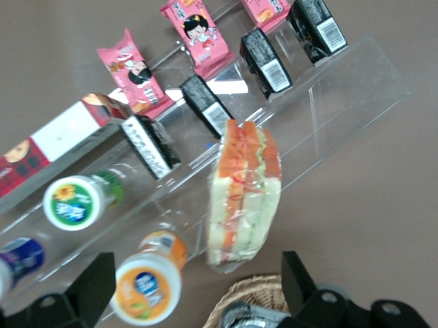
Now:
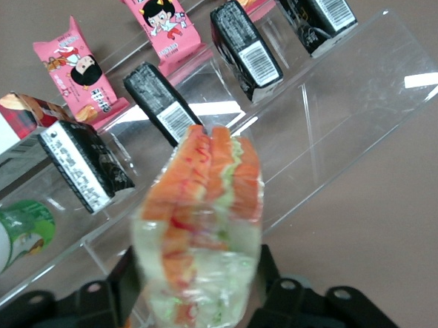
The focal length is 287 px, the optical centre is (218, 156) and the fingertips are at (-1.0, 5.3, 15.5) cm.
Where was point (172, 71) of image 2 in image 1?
[206, 74]
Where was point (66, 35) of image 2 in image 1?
[124, 44]
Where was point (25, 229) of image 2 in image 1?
[109, 190]
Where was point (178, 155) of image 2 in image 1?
[227, 141]
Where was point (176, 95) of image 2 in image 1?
[216, 97]
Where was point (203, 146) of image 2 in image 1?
[240, 136]
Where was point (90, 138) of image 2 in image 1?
[153, 127]
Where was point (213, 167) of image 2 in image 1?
[249, 149]
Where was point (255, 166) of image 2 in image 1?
[274, 148]
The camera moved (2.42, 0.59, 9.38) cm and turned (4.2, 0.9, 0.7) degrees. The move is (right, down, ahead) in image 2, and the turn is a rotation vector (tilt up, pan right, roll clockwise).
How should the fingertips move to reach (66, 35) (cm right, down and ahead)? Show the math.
In image 1: (124, 44)
Lens distortion: small
With the camera's turn undone = (124, 44) rotated by (-4.2, -0.9, -0.7) degrees = (120, 68)
Disparity in x = 120 - 66 = 54 px
Pixels from centre = 120 - 218 = -98 px
Depth = (focal length * move right - pixels from centre * move ahead) / disparity = (287 * 2.42 - (-98) * 9.38) / 54 = (694.54 - (-919.24)) / 54 = 1613.78 / 54 = 29.9 cm
Right of the camera ≈ -16.2 cm
Down from the camera ≈ -12.8 cm
Offset = (right, down, depth) - fingertips = (-16.2, -12.8, 29.9) - (-1.0, 5.3, 15.5) = (-15.2, -18.1, 14.4) cm
Between the fingers? no
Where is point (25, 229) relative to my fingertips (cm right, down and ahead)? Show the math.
In image 1: (109, 190)
Lens distortion: small
With the camera's turn undone = (109, 190) rotated by (-4.2, -0.9, -0.7) degrees = (103, 213)
Disparity in x = 103 - 25 = 78 px
Pixels from centre = 103 - 218 = -115 px
Depth = (focal length * move right - pixels from centre * move ahead) / disparity = (287 * 2.42 - (-115) * 9.38) / 78 = (694.54 - (-1078.7)) / 78 = 1773.24 / 78 = 22.7 cm
Right of the camera ≈ -15.5 cm
Down from the camera ≈ 5.9 cm
Offset = (right, down, depth) - fingertips = (-15.5, 5.9, 22.7) - (-1.0, 5.3, 15.5) = (-14.5, 0.6, 7.2) cm
Between the fingers? no
